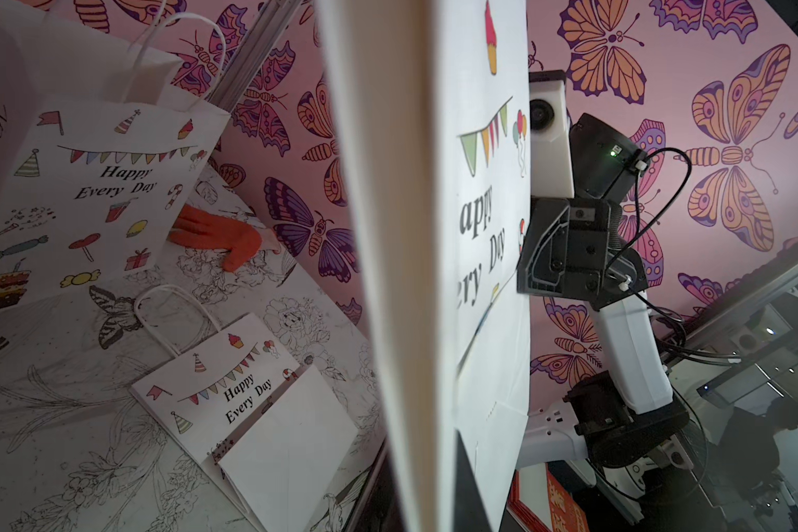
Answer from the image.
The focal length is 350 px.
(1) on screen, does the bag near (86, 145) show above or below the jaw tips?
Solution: Above.
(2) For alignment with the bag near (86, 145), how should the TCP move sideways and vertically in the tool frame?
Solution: 32 centimetres left / 2 centimetres up.
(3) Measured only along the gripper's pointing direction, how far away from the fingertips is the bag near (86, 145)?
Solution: Roughly 26 centimetres.
